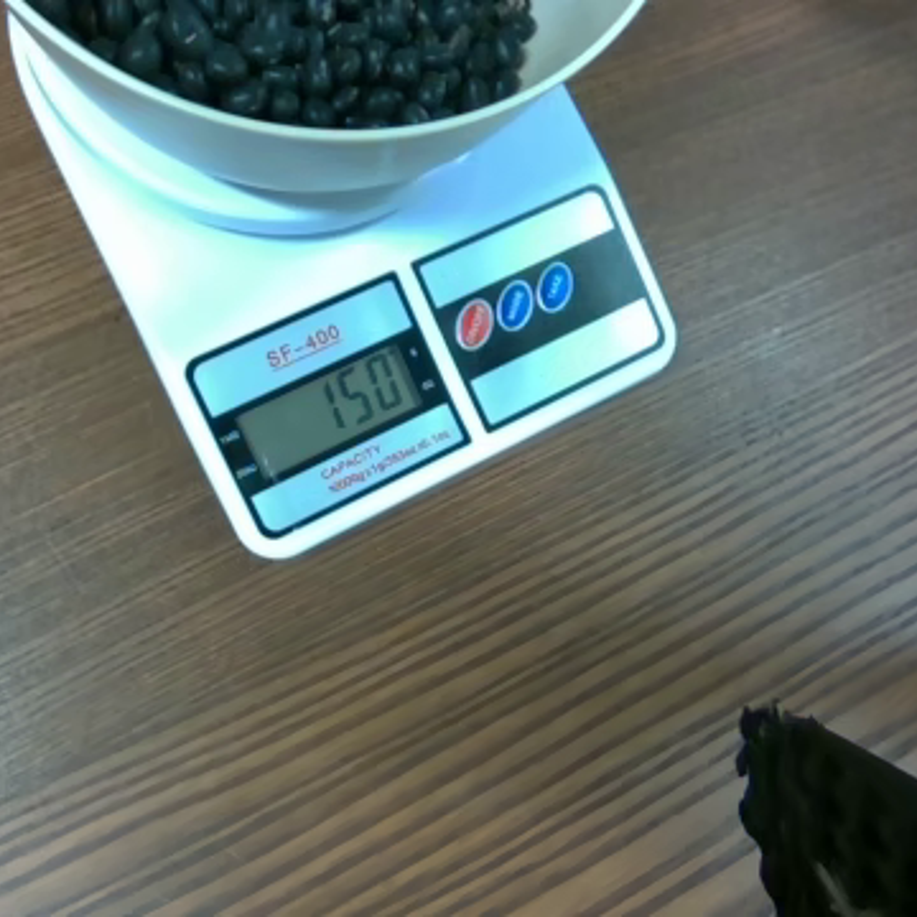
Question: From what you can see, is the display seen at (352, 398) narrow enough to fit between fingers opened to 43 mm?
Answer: yes

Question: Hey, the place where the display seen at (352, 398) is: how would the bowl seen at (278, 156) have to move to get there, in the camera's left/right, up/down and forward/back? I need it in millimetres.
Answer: right 13 mm / down 45 mm / forward 71 mm

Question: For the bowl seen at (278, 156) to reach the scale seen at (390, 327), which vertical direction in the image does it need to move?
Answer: down

